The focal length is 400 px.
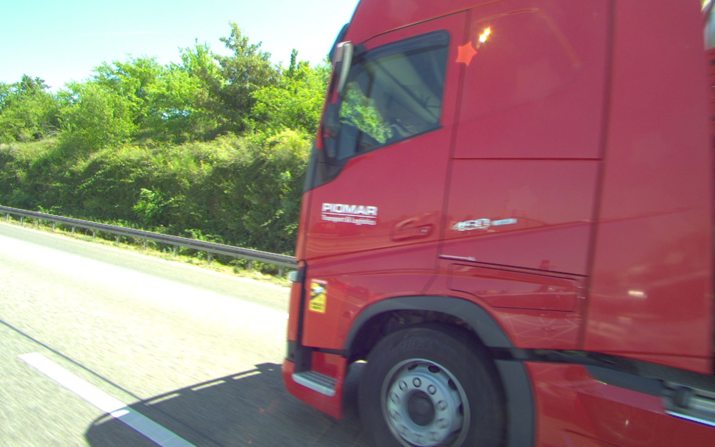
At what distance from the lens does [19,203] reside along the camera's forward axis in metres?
27.3

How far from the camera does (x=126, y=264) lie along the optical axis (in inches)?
456

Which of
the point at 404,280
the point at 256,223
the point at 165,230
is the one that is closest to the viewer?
the point at 404,280

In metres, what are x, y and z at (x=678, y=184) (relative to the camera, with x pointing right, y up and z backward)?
(1.56, 0.18, -1.96)

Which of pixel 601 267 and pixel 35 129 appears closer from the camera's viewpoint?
pixel 601 267

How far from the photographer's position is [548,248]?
2206 mm

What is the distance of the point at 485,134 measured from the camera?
2.42 metres

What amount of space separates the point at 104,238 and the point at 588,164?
23.4m

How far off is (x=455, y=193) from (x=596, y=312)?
0.99 meters

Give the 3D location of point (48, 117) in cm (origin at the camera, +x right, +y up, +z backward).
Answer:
(-2803, 923, -3718)

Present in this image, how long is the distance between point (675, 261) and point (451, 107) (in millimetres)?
1359

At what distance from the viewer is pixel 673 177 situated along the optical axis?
6.47ft

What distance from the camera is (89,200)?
2407cm

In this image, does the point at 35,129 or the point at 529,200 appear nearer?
the point at 529,200

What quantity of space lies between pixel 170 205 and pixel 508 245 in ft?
64.9

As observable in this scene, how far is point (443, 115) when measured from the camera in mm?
2321

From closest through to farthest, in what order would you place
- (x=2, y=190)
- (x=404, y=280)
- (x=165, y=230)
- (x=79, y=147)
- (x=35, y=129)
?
1. (x=404, y=280)
2. (x=165, y=230)
3. (x=79, y=147)
4. (x=2, y=190)
5. (x=35, y=129)

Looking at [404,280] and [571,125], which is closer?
[571,125]

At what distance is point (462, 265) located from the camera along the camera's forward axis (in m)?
2.47

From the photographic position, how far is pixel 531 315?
87.1 inches

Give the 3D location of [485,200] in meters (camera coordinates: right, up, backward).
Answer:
(0.77, 0.13, -2.43)

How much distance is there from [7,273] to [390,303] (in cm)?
881

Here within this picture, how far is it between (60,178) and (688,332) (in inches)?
1282
